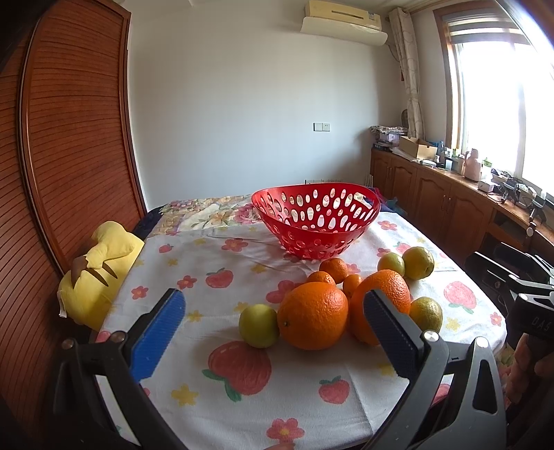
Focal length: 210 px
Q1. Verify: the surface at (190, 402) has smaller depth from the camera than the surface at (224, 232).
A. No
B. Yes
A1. B. Yes

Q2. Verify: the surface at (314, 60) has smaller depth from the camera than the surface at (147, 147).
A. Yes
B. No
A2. A. Yes

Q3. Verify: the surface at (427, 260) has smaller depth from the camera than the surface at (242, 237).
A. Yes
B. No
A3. A. Yes

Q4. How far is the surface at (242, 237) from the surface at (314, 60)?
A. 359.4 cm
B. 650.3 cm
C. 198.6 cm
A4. C. 198.6 cm

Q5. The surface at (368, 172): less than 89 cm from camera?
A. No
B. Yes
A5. A. No

